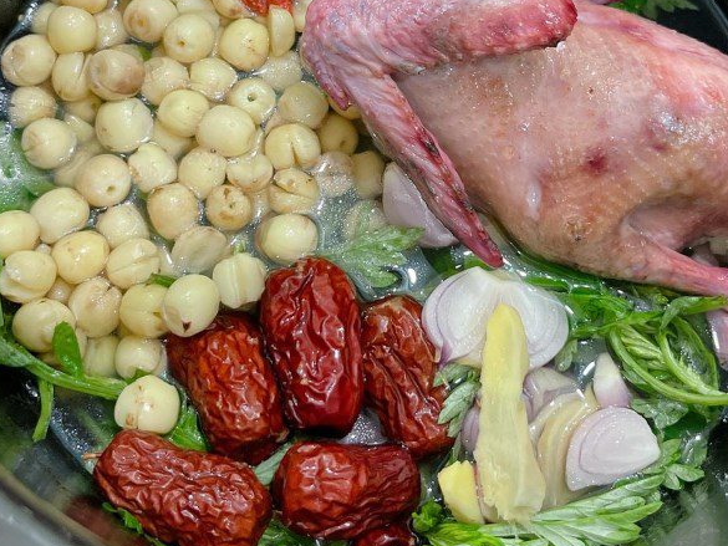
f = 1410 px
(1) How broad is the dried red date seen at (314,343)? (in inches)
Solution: 0.8 inches
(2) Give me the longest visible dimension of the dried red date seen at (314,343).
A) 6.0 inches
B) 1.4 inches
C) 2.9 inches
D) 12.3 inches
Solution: B
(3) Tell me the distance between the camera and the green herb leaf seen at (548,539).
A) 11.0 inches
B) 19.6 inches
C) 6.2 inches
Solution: A
